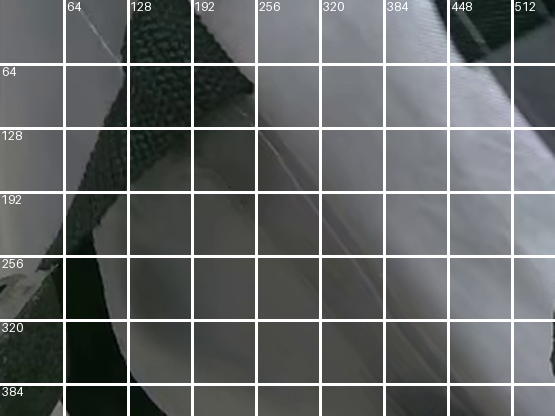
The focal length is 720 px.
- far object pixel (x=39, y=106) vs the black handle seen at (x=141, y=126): Pixel (x=39, y=106)
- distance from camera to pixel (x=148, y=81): 15.1cm
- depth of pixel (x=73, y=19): 18.0cm
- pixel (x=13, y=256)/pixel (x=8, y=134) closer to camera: Pixel (x=8, y=134)
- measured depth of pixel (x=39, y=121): 21.7cm
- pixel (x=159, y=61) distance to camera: 14.8cm
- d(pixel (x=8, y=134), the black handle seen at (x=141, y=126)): 10.1cm
